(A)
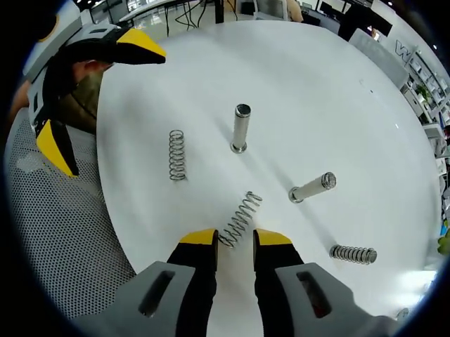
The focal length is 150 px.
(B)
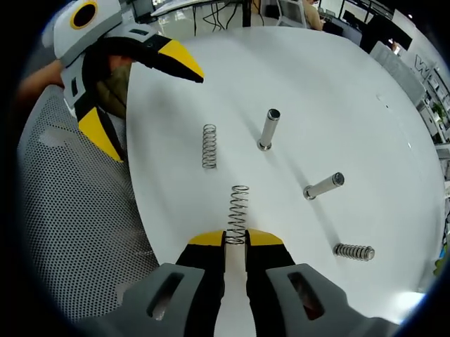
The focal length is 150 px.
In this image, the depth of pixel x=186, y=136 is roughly 0.182 m.
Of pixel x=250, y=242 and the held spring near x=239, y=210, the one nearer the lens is pixel x=250, y=242.
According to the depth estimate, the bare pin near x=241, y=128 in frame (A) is 0.116 m from the camera.
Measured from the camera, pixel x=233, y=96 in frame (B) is 0.205 m away.
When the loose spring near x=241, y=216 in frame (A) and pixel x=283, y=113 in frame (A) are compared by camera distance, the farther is pixel x=283, y=113 in frame (A).
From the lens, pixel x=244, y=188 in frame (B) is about 0.155 m away.
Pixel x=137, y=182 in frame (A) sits 0.137 m from the camera.
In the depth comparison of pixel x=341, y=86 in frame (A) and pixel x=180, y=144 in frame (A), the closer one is pixel x=180, y=144 in frame (A).
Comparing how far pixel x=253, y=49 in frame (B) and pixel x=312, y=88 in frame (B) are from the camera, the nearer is pixel x=312, y=88 in frame (B).
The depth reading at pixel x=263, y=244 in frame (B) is 0.080 m.
